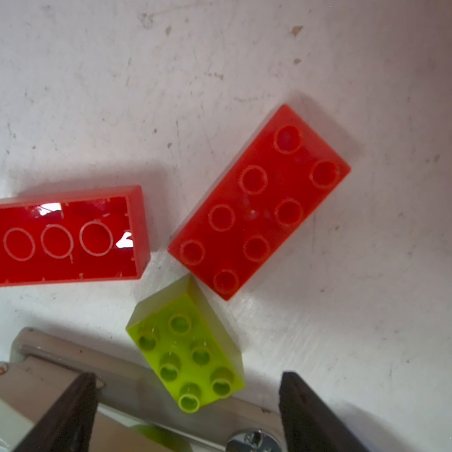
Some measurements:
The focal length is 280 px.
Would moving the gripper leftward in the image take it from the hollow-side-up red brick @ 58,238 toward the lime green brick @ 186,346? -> no
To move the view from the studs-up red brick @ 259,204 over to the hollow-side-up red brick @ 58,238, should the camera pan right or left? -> left
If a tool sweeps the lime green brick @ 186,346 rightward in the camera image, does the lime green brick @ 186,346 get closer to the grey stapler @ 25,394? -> no
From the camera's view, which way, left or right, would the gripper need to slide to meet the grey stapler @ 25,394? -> left
